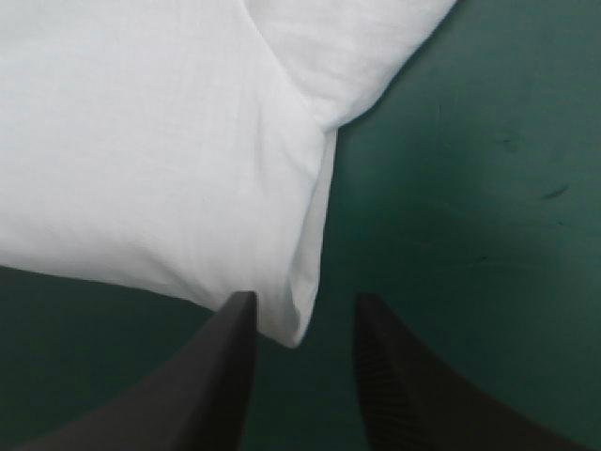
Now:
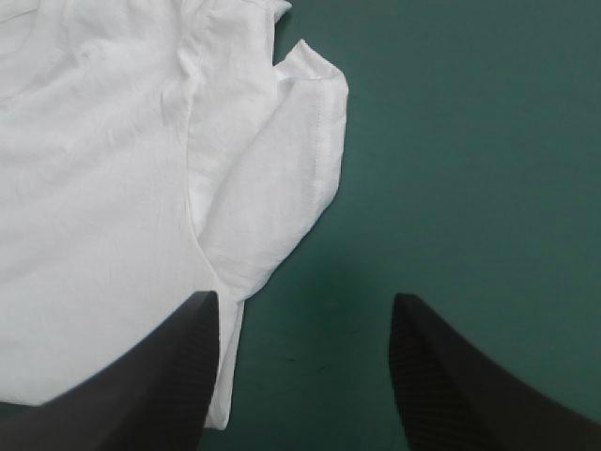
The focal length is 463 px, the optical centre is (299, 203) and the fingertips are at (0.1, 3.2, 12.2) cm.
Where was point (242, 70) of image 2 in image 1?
out of view
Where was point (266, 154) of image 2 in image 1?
out of view
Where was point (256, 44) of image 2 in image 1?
out of view
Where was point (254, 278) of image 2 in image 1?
[358, 81]
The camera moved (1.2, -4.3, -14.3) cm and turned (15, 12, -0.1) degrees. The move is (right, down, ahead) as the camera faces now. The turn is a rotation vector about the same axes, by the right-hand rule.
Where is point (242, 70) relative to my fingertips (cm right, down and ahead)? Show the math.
In image 1: out of view, so can't triangulate
Depth by eye ≈ 30.1 cm
Right of the camera = (x - centre x) · depth / focal length = (242 - 299) · 30.1 / 463 = -3.7 cm
Down from the camera = (y - centre y) · depth / focal length = (70 - 203) · 30.1 / 463 = -8.6 cm
Offset = (right, down, depth) - fingertips = (-3.7, -8.6, 30.1) - (0.1, 3.2, 12.2) = (-3.8, -11.8, 17.9) cm
Between the fingers? no
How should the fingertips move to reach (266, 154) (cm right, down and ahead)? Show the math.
In image 1: out of view, so can't triangulate
Depth by eye ≈ 29.8 cm
Right of the camera = (x - centre x) · depth / focal length = (266 - 299) · 29.8 / 463 = -2.1 cm
Down from the camera = (y - centre y) · depth / focal length = (154 - 203) · 29.8 / 463 = -3.2 cm
Offset = (right, down, depth) - fingertips = (-2.1, -3.2, 29.8) - (0.1, 3.2, 12.2) = (-2.2, -6.4, 17.6) cm
Between the fingers? no
